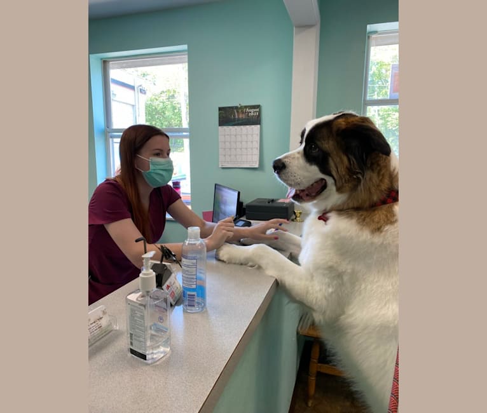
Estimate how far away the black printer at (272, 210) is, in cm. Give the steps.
Edge pixels: (245, 209), (294, 209)
True size ≈ 38.7 cm
Apparent size = 294 − 245 = 49 px
Focal length ≈ 300 px
Distance = focal length × true size ÷ apparent size = 300 × 38.7 ÷ 49 = 236.9 cm
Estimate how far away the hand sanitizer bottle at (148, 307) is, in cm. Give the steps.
Edge pixels: (147, 252), (150, 364)
True size ≈ 22.9 cm
Apparent size = √((150 − 147)² + (364 − 252)²) = 112 px
Distance = focal length × true size ÷ apparent size = 300 × 22.9 ÷ 112 = 61.3 cm
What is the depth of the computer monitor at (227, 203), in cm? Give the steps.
Edge pixels: (215, 183), (215, 223)
True size ≈ 37.6 cm
Apparent size = 223 − 183 = 40 px
Distance = focal length × true size ÷ apparent size = 300 × 37.6 ÷ 40 = 282.0 cm
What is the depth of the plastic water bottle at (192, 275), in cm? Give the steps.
Edge pixels: (194, 226), (193, 313)
True size ≈ 23.7 cm
Apparent size = √((194 − 193)² + (313 − 226)²) = 87 px
Distance = focal length × true size ÷ apparent size = 300 × 23.7 ÷ 87 = 81.7 cm
